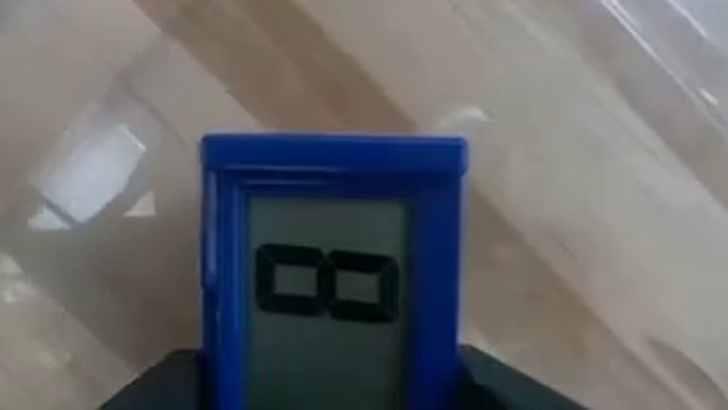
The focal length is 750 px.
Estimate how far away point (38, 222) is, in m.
0.119
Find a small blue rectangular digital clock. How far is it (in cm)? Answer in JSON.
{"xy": [328, 208], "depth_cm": 9.8}
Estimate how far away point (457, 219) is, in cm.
9.6
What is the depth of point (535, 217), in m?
0.121
